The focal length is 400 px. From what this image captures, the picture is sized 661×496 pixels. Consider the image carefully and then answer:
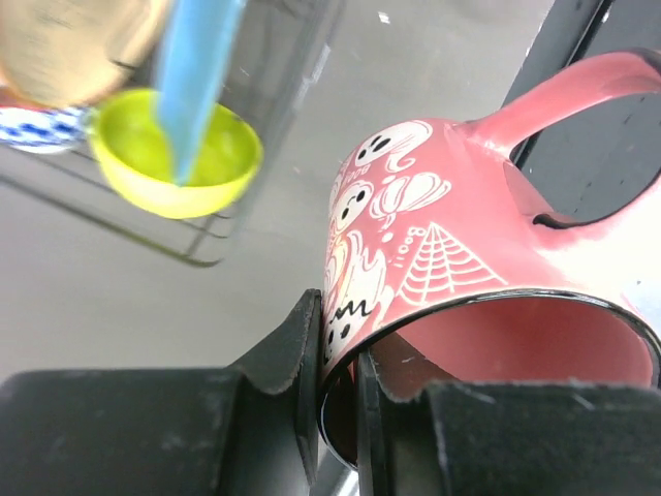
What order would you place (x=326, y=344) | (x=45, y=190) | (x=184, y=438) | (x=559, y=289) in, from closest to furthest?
(x=184, y=438) → (x=559, y=289) → (x=326, y=344) → (x=45, y=190)

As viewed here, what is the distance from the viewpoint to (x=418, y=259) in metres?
0.096

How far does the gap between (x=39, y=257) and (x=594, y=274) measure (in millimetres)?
487

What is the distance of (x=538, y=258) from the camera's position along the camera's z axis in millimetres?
87

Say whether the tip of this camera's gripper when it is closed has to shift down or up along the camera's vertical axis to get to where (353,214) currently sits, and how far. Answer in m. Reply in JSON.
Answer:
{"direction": "up", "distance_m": 0.030}

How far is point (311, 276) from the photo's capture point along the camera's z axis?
1.322ft

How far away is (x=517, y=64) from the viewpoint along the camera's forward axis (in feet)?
1.082

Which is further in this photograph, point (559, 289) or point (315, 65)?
point (315, 65)

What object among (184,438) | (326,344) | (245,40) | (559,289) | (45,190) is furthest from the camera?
(45,190)

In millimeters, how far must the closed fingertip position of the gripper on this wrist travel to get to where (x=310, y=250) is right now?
246

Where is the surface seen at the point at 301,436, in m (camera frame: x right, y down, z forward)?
(-0.006, 0.032, 0.069)

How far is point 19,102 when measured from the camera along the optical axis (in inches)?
9.51

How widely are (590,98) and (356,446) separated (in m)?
0.114

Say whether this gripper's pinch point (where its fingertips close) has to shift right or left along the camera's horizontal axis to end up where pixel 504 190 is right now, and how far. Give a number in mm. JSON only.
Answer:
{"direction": "right", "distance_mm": 45}

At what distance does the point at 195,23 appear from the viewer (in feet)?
0.527

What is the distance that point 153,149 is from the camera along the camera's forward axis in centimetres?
29.6

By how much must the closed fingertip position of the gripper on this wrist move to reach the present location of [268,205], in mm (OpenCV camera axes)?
(-65, -60, 231)

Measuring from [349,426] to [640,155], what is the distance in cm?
36.6

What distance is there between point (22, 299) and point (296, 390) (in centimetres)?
49.4

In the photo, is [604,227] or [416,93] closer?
[604,227]

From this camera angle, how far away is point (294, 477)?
0.236 ft

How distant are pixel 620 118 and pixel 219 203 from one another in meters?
0.333

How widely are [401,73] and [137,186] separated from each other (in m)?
0.225

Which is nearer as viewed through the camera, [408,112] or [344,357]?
[344,357]

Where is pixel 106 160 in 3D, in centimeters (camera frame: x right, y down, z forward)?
(-14.3, -5.5, 25.0)

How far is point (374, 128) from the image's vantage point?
0.352 meters

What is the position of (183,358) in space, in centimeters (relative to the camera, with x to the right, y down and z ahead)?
(-16.9, 12.1, 44.4)
